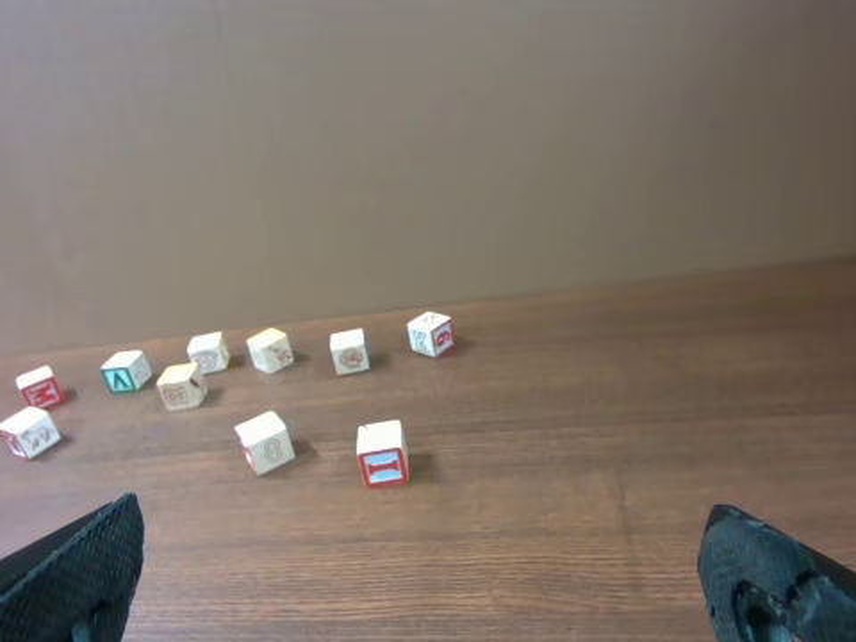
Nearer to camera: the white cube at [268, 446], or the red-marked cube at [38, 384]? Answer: the white cube
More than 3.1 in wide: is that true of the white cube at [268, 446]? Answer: no
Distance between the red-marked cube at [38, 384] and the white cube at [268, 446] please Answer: 300 mm
